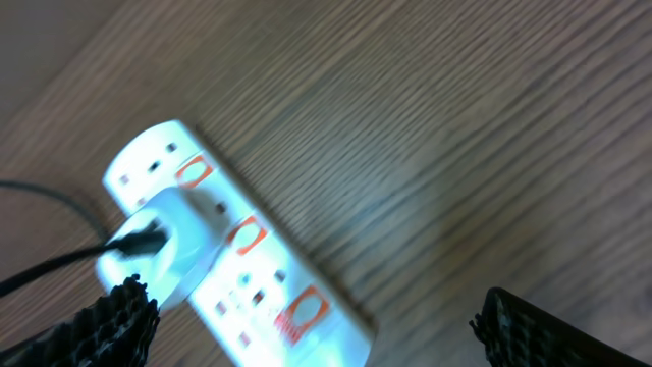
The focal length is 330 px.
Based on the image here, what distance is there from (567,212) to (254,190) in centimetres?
18.3

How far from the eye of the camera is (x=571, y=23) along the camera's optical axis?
7.19 inches

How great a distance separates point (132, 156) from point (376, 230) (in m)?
0.17

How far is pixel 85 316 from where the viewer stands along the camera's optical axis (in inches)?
2.81

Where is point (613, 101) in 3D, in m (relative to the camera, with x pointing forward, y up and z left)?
(0.174, 0.043, -0.154)

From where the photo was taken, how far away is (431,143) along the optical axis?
19.5cm

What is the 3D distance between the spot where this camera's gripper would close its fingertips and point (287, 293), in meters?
0.09

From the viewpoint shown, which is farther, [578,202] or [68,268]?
[68,268]

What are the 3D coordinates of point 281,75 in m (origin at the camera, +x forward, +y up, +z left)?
(0.225, 0.072, 0.028)

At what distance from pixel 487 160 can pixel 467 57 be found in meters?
0.06

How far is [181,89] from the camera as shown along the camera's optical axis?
0.801 feet

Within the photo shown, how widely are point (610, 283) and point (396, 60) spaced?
16.7 centimetres

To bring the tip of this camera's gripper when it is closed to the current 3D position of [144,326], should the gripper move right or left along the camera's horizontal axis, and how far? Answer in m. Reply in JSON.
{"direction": "left", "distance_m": 0.048}

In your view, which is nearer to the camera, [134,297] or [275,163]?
[134,297]

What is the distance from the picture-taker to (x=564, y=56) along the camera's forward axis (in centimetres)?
18.2

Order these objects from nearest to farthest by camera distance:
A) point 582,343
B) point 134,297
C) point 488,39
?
point 582,343 < point 134,297 < point 488,39

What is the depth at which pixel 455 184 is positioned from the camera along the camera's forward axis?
0.622ft

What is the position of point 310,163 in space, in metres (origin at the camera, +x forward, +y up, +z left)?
(0.213, 0.012, 0.008)

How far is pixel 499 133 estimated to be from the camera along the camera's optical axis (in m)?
0.19

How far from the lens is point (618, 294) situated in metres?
0.17

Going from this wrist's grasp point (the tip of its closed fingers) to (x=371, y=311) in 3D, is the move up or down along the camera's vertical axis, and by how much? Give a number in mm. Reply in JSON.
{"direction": "down", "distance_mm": 41}

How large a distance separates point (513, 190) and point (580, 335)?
0.429 feet

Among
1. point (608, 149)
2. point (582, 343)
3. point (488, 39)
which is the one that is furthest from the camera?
point (488, 39)

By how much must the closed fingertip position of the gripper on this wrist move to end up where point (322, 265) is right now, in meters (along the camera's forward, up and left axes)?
(0.110, -0.017, 0.000)

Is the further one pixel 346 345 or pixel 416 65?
pixel 416 65

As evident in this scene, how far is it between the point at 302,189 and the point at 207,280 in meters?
0.08

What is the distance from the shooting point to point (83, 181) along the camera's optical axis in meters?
0.26
